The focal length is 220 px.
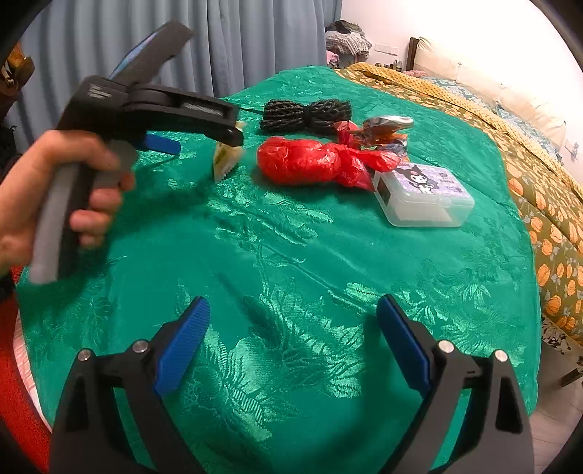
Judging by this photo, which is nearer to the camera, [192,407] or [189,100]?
[192,407]

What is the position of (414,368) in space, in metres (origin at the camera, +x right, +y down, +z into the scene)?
(0.047, 0.049, 0.066)

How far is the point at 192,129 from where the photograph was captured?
13.5 cm

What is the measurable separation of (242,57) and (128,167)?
154.6cm

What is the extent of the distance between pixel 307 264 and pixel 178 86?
4.541 feet

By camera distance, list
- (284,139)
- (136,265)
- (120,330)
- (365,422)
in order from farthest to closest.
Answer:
(284,139)
(136,265)
(120,330)
(365,422)

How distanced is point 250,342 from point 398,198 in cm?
14.0

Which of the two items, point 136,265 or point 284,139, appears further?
point 284,139

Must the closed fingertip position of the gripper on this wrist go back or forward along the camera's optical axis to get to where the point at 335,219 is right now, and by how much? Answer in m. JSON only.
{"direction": "forward", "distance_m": 0.041}

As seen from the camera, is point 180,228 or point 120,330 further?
point 180,228

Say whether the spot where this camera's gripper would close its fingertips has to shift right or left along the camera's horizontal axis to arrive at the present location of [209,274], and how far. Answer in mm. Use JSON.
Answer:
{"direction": "left", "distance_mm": 53}

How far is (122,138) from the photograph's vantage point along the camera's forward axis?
0.331 ft

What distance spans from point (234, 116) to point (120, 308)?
0.502ft

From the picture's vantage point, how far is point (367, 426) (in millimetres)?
76

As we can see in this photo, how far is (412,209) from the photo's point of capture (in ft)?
0.51

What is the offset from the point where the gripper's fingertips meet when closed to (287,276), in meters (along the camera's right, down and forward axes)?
(-0.004, -0.015, 0.005)

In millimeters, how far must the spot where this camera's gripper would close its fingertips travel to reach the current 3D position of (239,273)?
37

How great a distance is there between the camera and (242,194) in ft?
0.62

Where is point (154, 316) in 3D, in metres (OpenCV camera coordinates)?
(-0.083, 0.046, 0.112)

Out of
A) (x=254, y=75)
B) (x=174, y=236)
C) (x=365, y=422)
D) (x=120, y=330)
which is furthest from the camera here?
(x=254, y=75)

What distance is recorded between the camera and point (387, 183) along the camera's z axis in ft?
0.55

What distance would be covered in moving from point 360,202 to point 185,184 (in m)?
0.17

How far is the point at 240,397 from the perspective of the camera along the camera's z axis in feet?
0.29

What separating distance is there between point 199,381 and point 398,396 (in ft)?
0.33

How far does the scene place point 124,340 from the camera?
99 millimetres

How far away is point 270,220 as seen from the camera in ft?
0.55

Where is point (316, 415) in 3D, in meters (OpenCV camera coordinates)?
(0.012, 0.082, 0.082)
